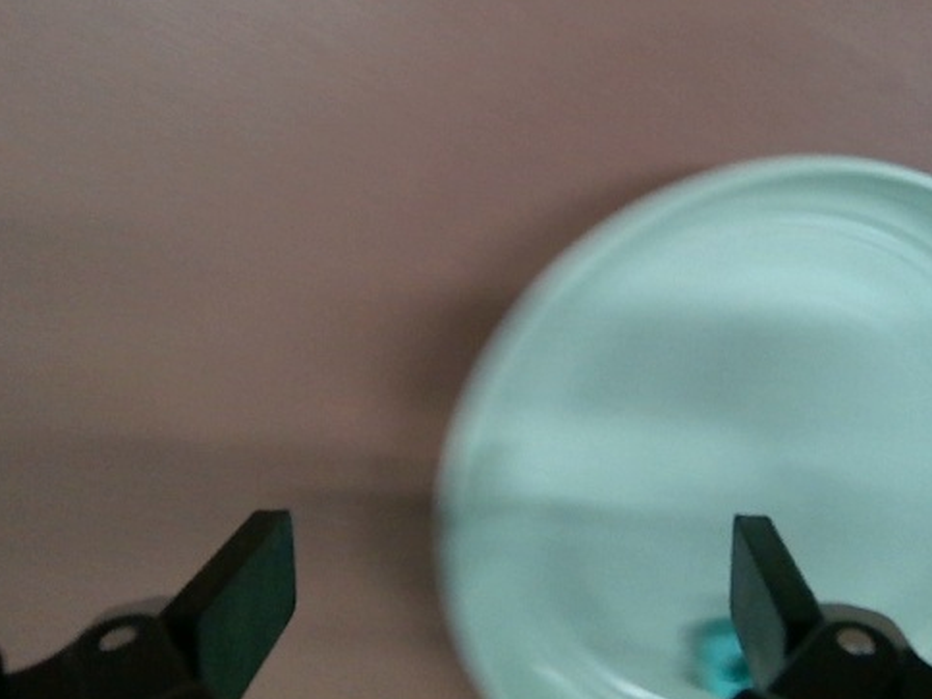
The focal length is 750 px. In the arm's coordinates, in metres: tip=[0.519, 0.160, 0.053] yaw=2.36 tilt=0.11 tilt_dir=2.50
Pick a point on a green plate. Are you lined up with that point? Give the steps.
Green plate: at (826, 344)
Going straight down, the gripper lands at: (511, 460)
Offset right in the image ≈ 0.095 m
Offset up in the image ≈ 0.027 m
Image right, in the arm's axes = (cos(yaw), sin(yaw)) = (cos(2.36), sin(2.36)) = (-0.710, 0.704)
Image up, in the arm's axes = (-sin(yaw), cos(yaw)) = (-0.704, -0.710)
Move = offset right × image right + offset up × image up = 0.095 × (-0.710, 0.704) + 0.027 × (-0.704, -0.710) = (-0.086, 0.048) m
Target = tip + move = (0.519, 0.160) + (-0.086, 0.048) = (0.433, 0.208) m
Length of the move = √((-0.086)² + 0.048²) = 0.098 m
Lined up (within 0.02 m)? 0.098 ≥ 0.02, so no
